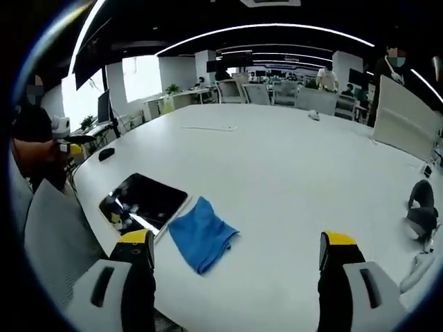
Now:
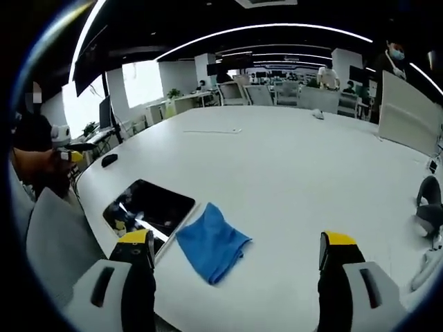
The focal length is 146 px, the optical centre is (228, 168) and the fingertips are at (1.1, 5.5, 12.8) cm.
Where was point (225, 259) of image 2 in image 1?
[213, 250]
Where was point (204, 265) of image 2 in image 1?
[193, 256]
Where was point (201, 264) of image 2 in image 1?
[191, 254]
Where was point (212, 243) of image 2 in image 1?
[202, 235]
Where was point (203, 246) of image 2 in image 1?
[193, 237]
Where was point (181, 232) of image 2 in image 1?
[173, 223]
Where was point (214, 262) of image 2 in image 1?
[202, 253]
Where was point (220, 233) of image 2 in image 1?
[210, 225]
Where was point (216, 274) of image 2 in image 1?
[204, 264]
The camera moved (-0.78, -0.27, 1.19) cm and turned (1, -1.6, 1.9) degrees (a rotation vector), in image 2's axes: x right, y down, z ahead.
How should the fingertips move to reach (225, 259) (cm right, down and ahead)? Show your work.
Match in image 1: (213, 250)
Lens distortion: too large to triangulate
Estimated depth ≈ 16.8 cm
Right of the camera ≈ -0.5 cm
Down from the camera ≈ 12.2 cm
Offset = (right, down, depth) - fingertips = (-0.5, 12.2, 16.8) - (1.1, 5.5, 12.8) = (-1.6, 6.7, 4.0) cm
If I closed now, would that point be between the fingertips? no
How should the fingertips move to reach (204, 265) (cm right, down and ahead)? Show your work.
Match in image 1: (193, 256)
Lens distortion: too large to triangulate
Estimated depth ≈ 15.7 cm
Right of the camera ≈ -3.2 cm
Down from the camera ≈ 12.7 cm
Offset = (right, down, depth) - fingertips = (-3.2, 12.7, 15.7) - (1.1, 5.5, 12.8) = (-4.3, 7.2, 2.9) cm
If I closed now, would that point be between the fingertips? no
